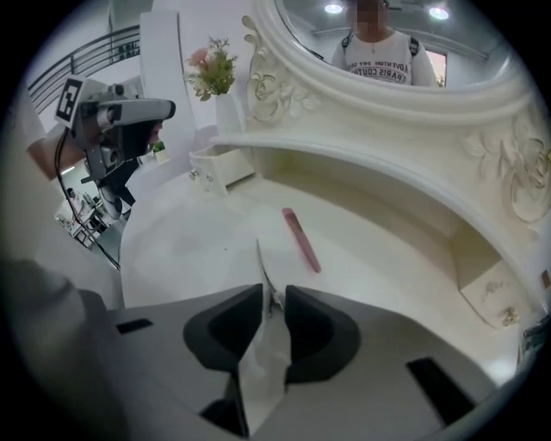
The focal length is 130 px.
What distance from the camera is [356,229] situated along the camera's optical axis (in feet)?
0.518

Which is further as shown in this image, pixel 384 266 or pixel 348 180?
pixel 348 180

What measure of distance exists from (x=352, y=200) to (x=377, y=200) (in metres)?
0.051

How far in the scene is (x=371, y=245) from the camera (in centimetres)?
13.8

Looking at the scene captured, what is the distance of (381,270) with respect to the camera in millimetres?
114

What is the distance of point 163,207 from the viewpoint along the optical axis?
0.239m

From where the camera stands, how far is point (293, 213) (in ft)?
0.615

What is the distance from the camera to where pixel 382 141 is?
14.9cm

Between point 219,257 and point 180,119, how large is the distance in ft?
3.304

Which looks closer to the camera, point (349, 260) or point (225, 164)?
point (349, 260)

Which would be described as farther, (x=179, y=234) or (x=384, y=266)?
(x=179, y=234)

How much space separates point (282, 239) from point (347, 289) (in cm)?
8.8

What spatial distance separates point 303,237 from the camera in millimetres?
156

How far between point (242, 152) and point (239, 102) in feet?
0.864

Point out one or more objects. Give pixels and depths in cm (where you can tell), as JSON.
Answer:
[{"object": "flowers", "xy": [212, 61]}, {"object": "pink stick", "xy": [301, 239], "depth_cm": 15.3}, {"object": "open drawer", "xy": [226, 166], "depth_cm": 21.8}, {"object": "slim pale makeup stick", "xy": [261, 256], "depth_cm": 14.0}]

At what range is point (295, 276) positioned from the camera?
0.396 ft

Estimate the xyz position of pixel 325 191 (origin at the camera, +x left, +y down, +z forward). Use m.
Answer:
(-0.088, -0.054, 0.225)

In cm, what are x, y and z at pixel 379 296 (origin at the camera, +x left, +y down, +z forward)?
(-9.9, 7.3, 9.6)
